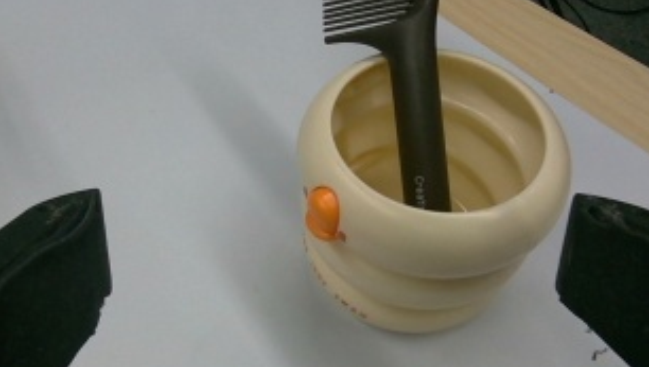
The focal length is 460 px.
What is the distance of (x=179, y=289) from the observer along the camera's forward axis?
241mm

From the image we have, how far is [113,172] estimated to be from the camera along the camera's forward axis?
28.3 cm

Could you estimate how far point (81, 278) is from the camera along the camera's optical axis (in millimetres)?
70

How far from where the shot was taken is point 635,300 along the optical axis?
0.261 ft

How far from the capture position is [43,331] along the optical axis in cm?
6.1

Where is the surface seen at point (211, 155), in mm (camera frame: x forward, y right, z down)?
(291, -73, -18)

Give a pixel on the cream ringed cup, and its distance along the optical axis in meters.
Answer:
[437, 232], 0.153 meters

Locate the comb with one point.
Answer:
[399,51]

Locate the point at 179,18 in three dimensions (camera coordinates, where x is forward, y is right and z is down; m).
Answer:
(0.369, -0.120, -0.136)

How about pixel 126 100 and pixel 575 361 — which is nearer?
pixel 575 361

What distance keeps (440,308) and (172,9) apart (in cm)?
32.0

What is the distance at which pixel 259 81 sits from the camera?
1.075ft

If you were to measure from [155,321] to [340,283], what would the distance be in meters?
0.099

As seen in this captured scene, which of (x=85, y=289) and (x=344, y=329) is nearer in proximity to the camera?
(x=85, y=289)

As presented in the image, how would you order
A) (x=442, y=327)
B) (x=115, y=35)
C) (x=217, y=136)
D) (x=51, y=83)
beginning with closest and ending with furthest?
(x=442, y=327), (x=217, y=136), (x=51, y=83), (x=115, y=35)

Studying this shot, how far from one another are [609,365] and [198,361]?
0.192m

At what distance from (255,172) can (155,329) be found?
10.6 centimetres

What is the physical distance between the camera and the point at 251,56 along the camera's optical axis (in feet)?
1.126

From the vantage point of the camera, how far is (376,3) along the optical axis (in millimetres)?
187
